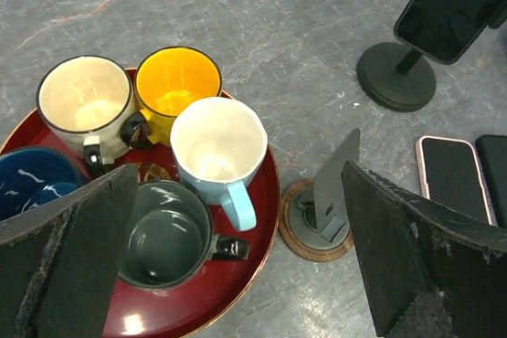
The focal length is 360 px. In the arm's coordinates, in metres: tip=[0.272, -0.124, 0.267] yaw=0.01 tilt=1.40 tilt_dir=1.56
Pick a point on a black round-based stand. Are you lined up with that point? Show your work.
Black round-based stand: at (396, 76)
Spot straight below the gripper: (220, 250)
Offset right in the image ≈ 0.238 m
Offset up in the image ≈ 0.244 m
Image right, in the arm's axes = (cos(yaw), sin(yaw)) = (cos(0.01), sin(0.01)) = (1.000, 0.010)
Image up, in the arm's axes = (-sin(yaw), cos(yaw)) = (-0.010, 1.000)
Move = offset right · image right + offset up · image up = 0.238 · (1.000, 0.010) + 0.244 · (-0.010, 1.000) = (0.236, 0.246) m
Target = tip + move = (0.272, -0.124) + (0.236, 0.246) = (0.508, 0.122) m
Distance to move = √(0.236² + 0.246²) = 0.341 m
Lined up (within 0.02 m)? 0.341 ≥ 0.02, so no
